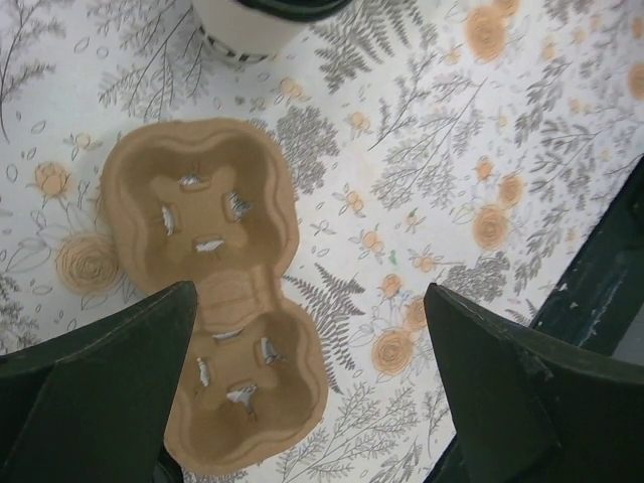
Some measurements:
How far off is the spot at <516, 335> from whoever took this picture in cm? Answer in JSON. -> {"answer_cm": 9.3}
How far off is the spot at <347, 114> from whoever took this picture in cm? Answer in JSON. -> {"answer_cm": 30.3}
How far off is the spot at <131, 302> from whoever took this picture in cm? Answer in JSON. -> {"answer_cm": 25.6}
How far off is the spot at <232, 185> from whoever took this picture in cm? Answer in JSON. -> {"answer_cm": 27.1}
How far off is the spot at <166, 173> from whoever took this picture in cm? Answer in JSON. -> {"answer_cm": 25.0}
How far off is the spot at <270, 249> from whoever took this picture in cm? Answer in JSON. -> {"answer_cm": 25.4}
